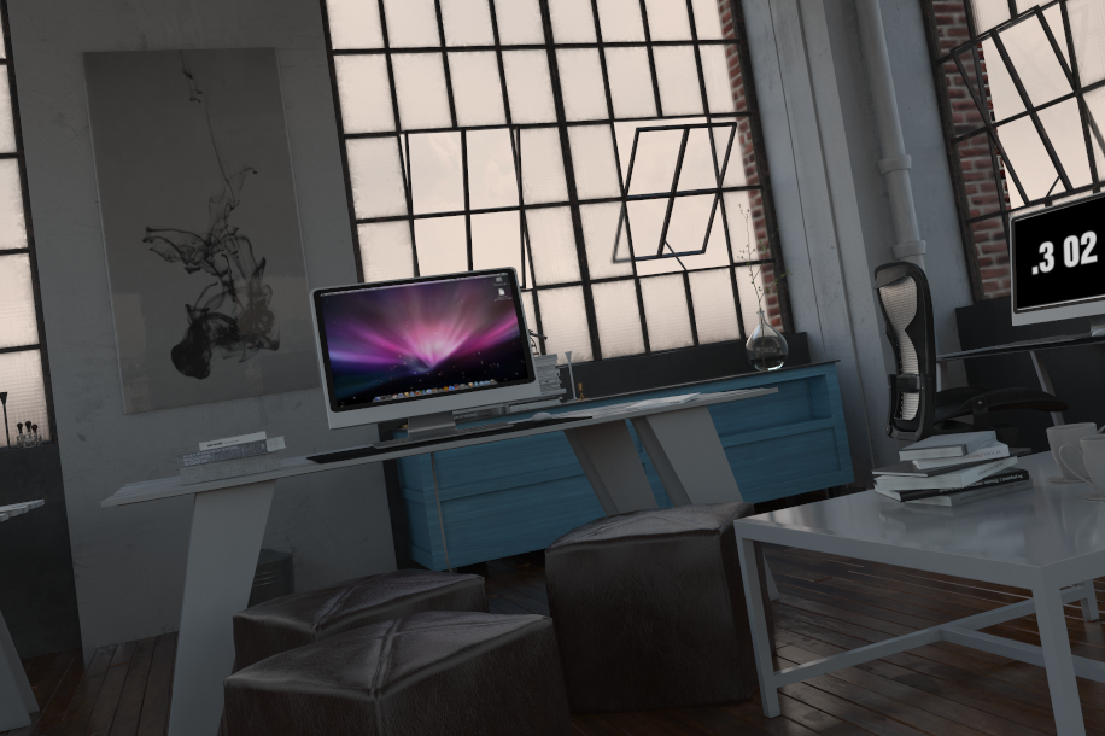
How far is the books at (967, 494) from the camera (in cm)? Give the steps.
Edges: (909, 506), (1030, 477)
Physical size ≈ 26.9 cm
Apparent size = √((1030 - 909)² + (506 - 477)²) = 124 px
Focal length ≈ 1070 px
Depth = focal length × physical size / apparent size = 1070 × 26.9 / 124 = 232.1 cm
